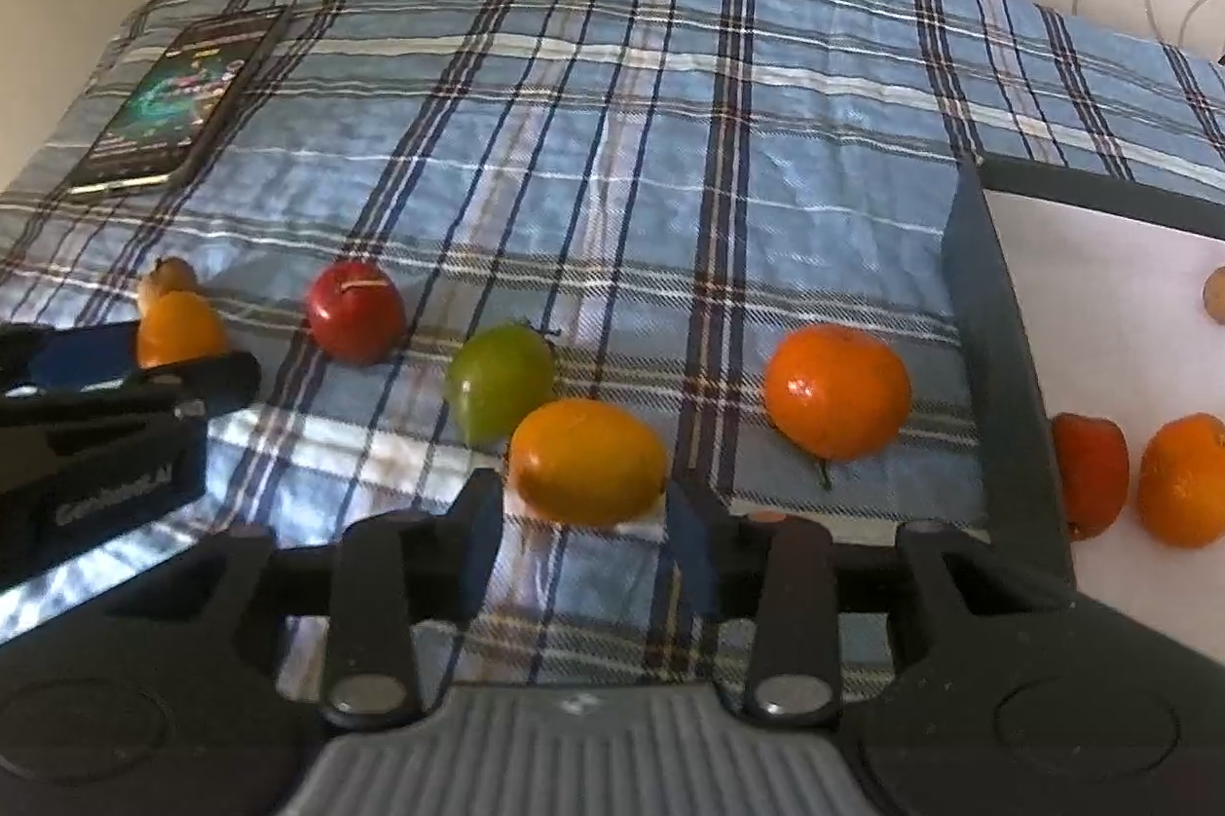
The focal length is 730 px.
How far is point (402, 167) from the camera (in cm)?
28.1
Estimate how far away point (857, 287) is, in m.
0.230
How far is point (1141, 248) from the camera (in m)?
0.214
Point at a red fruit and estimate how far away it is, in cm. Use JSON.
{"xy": [1089, 476], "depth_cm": 14.4}
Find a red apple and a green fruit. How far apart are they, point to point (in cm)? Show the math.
Red apple: at (355, 322), depth ≈ 20.5 cm
Green fruit: at (500, 379), depth ≈ 18.9 cm
Difference in the image plane ≈ 4.7 cm
Depth difference = 20.5 - 18.9 = 1.6 cm
Straight-line distance = sqrt(difference in the image plane^2 + depth difference^2) = sqrt(4.7^2 + 1.6^2) = 5.0 cm
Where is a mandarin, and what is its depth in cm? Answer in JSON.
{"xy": [837, 389], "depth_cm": 17.1}
